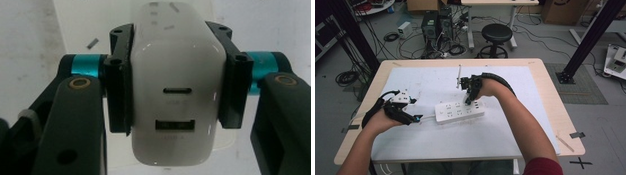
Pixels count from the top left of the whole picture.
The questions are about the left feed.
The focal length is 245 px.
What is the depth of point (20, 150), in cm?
6.1
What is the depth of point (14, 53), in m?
0.17
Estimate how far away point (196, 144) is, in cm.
9.7
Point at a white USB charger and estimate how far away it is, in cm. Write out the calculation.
Location: (177, 86)
Edge pixels: (133, 83), (221, 83)
Size in pixels = 221 - 133 = 88 px
True size ≈ 3.2 cm
Distance from the camera = focal length × true size / size in pixels = 245 × 3.2 / 88 = 8.9 cm
